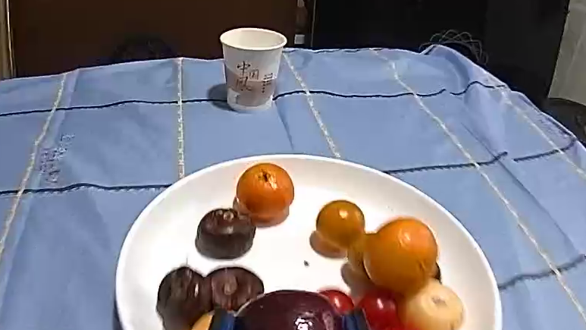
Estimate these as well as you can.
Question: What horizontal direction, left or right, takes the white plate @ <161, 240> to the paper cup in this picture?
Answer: right

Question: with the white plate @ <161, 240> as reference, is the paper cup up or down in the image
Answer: up

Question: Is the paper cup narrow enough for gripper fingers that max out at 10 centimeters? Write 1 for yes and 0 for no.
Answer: 1

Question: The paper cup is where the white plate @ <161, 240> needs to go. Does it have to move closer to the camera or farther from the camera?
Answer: farther

